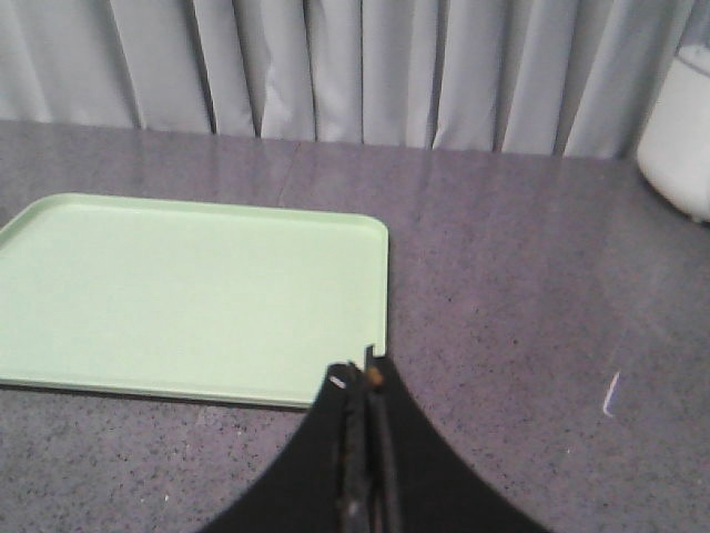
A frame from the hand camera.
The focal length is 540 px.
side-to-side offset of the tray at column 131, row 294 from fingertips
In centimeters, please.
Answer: 19.5 centimeters to the left
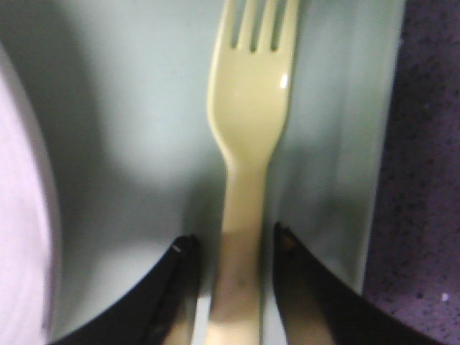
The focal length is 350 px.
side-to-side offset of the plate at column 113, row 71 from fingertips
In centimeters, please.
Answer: 3.7 centimeters to the left
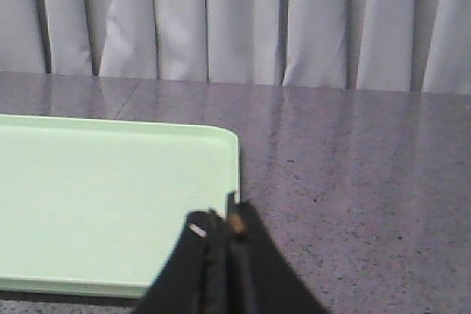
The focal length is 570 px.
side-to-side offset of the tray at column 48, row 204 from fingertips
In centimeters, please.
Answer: 11.8 centimeters to the left
